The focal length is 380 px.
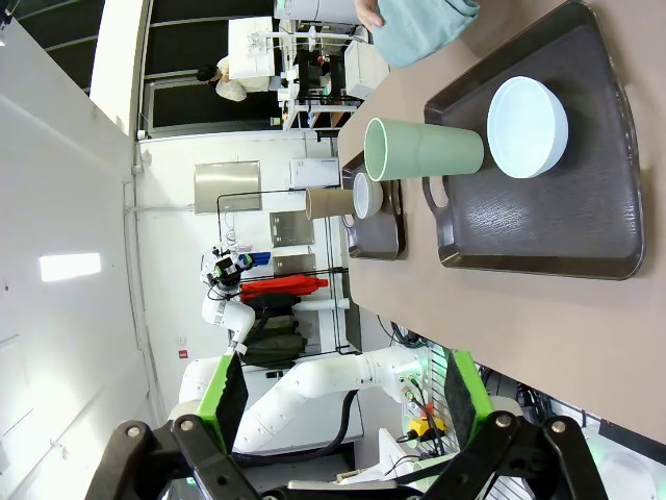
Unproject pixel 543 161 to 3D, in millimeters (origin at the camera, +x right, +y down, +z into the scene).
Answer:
(205, -95, 331)

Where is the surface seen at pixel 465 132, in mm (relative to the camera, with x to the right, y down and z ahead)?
(184, -180, 505)

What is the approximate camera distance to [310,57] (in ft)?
11.511

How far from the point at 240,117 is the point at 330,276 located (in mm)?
2659

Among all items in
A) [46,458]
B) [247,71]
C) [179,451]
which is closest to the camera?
[179,451]

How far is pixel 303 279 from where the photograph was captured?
5158 millimetres

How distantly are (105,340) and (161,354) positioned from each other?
152.9 cm

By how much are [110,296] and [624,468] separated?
423.4cm

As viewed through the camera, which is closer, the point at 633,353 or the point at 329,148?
the point at 633,353

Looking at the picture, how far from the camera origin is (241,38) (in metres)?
3.599

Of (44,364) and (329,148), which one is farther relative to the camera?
(329,148)

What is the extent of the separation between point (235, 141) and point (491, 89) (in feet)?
16.406

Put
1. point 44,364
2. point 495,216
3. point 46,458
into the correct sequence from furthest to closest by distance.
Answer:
point 44,364 > point 46,458 > point 495,216

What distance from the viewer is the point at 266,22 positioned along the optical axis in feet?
12.024

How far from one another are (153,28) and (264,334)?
501.1 cm

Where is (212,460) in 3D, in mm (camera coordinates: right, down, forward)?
(-32, 52, 84)

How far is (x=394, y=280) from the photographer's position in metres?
0.907

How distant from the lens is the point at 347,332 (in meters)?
5.202

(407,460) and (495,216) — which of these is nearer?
(495,216)

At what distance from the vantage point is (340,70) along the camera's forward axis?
3.560m

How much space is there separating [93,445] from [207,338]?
245.2 centimetres

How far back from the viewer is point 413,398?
105.1 cm

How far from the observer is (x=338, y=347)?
522.7 cm
